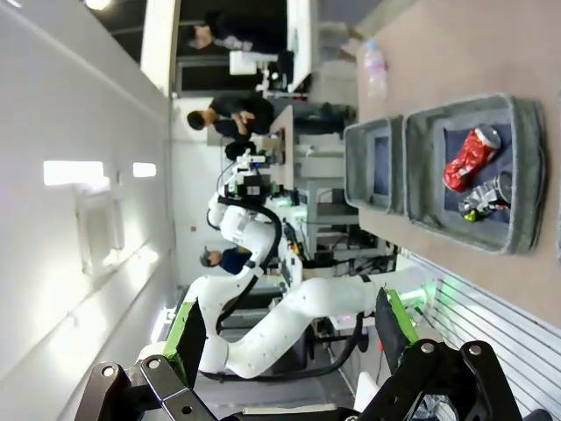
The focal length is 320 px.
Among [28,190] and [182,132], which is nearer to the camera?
[28,190]

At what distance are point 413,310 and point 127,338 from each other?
10.358ft

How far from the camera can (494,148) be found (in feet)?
1.321

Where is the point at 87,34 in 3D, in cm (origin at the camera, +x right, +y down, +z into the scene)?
(-176.0, -168.0, 222.4)

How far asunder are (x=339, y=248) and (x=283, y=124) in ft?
3.546

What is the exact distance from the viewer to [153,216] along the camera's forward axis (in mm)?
4396

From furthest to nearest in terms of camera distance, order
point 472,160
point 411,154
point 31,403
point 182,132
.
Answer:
point 182,132 > point 31,403 > point 411,154 > point 472,160

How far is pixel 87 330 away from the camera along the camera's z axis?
218.7 centimetres

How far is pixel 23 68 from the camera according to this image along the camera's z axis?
1.404 m

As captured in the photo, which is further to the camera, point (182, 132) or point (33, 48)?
point (182, 132)

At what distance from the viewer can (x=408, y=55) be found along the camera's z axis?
0.662 m

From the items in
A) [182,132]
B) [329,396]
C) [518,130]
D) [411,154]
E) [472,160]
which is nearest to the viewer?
[518,130]

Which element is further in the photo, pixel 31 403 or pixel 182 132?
pixel 182 132

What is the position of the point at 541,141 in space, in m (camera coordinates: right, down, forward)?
(0.362, -0.105, 0.325)

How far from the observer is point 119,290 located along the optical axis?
2998 millimetres

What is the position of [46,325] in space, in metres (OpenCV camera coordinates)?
(-1.533, 0.713, 1.628)

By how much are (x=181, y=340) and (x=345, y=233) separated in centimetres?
276.4

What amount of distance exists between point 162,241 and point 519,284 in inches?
199.61

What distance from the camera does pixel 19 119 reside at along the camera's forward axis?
145.8cm

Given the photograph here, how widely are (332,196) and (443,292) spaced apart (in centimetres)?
199.6

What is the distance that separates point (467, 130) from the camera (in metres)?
0.495

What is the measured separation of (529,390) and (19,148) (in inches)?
98.47

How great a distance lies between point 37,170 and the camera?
5.568 ft
